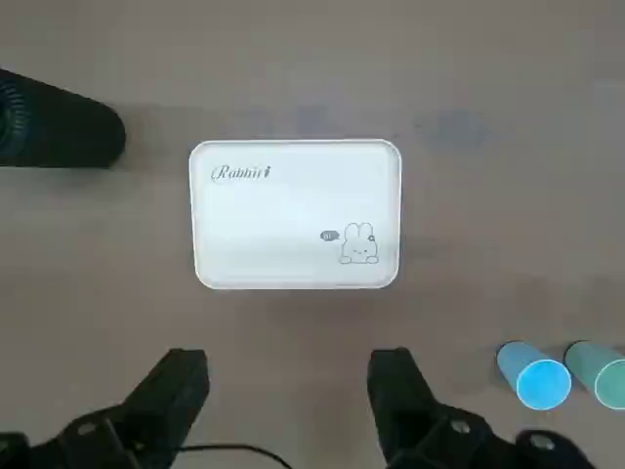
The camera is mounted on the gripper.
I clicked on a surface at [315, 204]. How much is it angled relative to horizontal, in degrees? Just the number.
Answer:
1
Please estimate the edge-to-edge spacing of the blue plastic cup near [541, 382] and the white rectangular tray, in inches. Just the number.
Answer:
8.0
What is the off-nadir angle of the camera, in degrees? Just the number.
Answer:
9
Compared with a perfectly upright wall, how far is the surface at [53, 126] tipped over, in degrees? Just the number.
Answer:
4
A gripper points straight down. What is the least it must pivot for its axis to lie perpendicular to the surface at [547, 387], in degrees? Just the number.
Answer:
6
